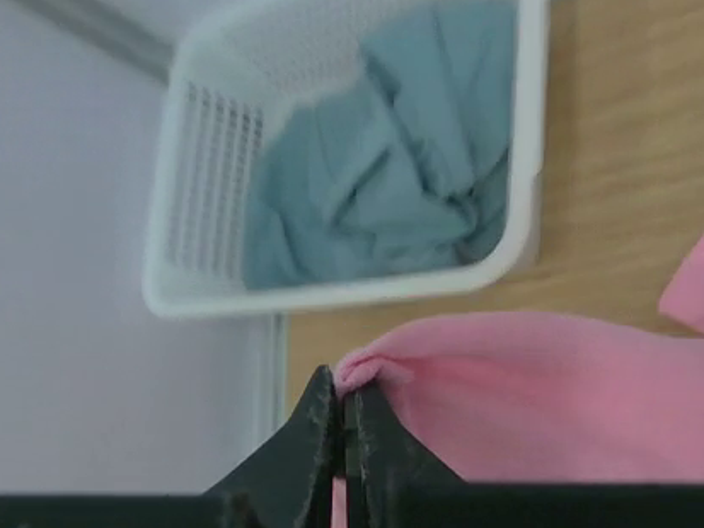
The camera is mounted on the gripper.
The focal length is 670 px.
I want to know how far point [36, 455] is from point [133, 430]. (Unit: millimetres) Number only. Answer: 80
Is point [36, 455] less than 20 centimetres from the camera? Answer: no
